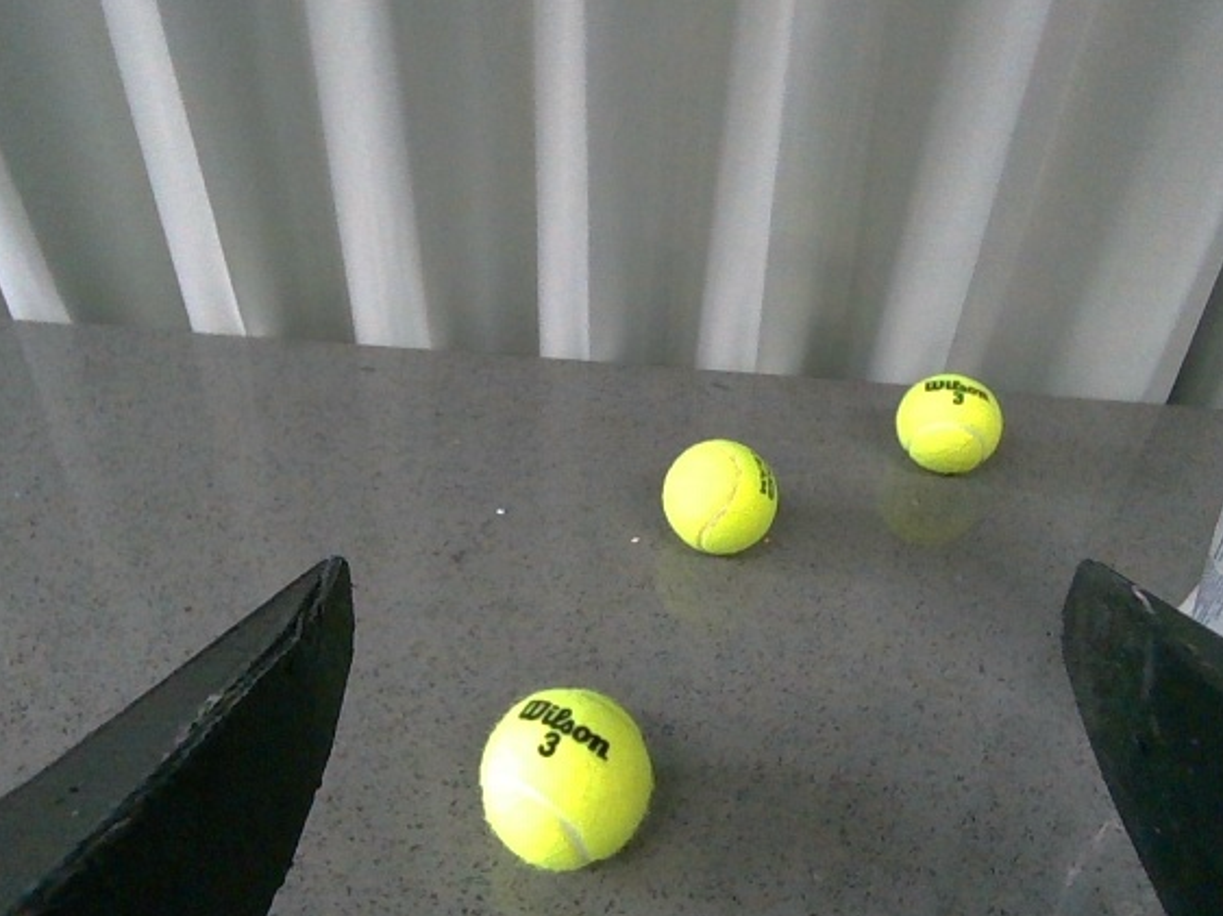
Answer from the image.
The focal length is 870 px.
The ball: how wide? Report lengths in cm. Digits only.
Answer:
6.8
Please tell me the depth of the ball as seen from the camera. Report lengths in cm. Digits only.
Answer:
32.2
